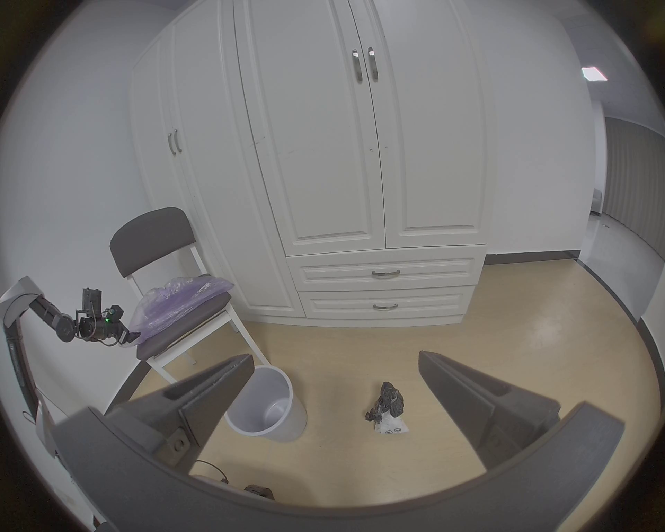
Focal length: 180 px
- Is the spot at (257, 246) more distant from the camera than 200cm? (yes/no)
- no
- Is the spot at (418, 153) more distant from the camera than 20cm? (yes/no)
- yes
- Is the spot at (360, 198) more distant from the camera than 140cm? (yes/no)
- no
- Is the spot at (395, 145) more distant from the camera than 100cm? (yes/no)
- no
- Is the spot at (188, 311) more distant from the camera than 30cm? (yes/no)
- yes
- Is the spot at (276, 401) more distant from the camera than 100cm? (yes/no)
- no
